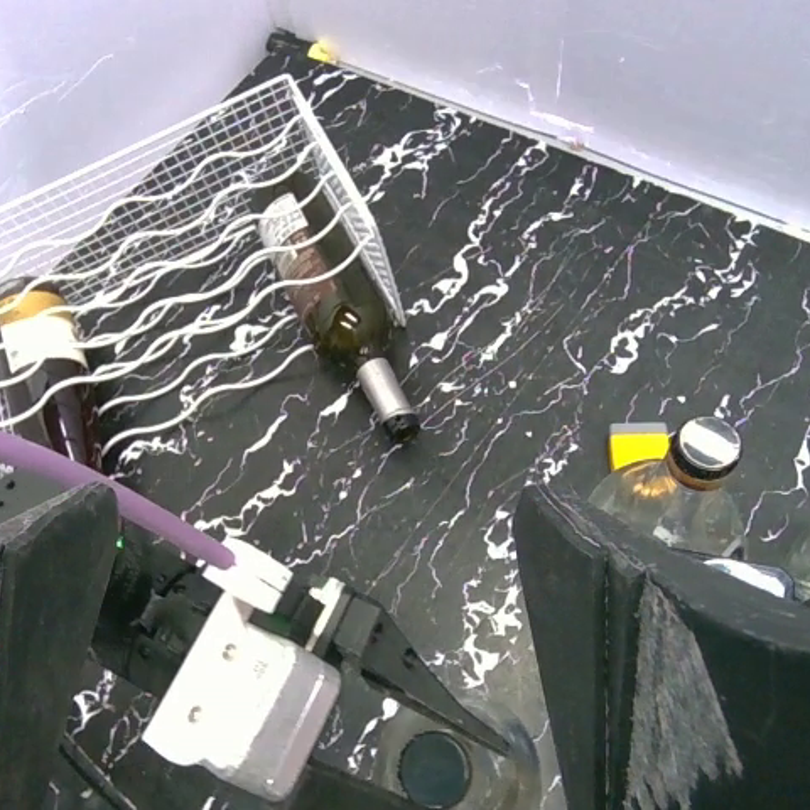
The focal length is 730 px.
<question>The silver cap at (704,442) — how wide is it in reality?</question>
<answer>around 27mm</answer>
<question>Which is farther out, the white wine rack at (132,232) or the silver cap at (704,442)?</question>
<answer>the white wine rack</answer>
